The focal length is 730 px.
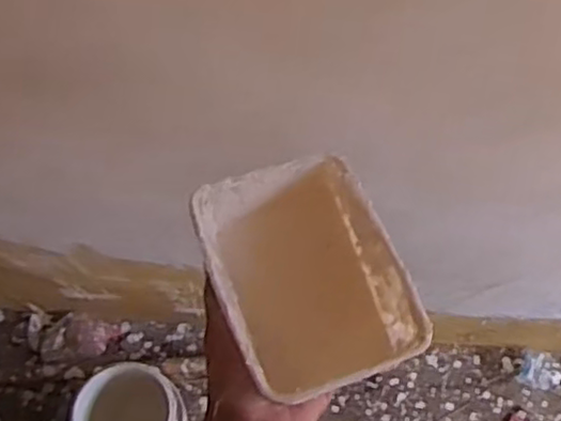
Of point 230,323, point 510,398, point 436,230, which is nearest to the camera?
point 230,323

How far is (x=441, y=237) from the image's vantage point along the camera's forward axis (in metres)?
0.994

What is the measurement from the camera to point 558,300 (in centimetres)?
120.5

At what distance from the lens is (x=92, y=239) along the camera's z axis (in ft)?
3.703

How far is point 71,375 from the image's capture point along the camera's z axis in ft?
4.753

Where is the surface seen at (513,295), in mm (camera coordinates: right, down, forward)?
(391, 143, 1200)

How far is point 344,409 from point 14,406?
0.642 metres

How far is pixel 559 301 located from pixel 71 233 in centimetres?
79.8

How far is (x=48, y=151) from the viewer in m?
0.852

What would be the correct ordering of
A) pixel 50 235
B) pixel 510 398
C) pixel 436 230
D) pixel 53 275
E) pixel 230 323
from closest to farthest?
pixel 230 323 < pixel 436 230 < pixel 50 235 < pixel 53 275 < pixel 510 398

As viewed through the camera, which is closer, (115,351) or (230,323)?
(230,323)

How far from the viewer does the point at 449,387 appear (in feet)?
4.845

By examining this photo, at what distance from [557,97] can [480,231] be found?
0.350 m

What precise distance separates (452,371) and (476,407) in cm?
8.6

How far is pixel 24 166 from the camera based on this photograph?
2.856ft

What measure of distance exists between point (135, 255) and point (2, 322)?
51.7 cm

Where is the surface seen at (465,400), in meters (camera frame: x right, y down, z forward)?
(0.378, 0.389, 1.467)

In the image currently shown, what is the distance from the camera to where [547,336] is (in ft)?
4.588

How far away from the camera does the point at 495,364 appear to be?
1487mm

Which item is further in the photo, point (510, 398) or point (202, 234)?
point (510, 398)

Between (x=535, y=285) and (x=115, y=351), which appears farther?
(x=115, y=351)

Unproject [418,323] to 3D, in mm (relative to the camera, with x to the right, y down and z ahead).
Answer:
(91, 75, 478)

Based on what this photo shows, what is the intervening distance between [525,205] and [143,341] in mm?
925
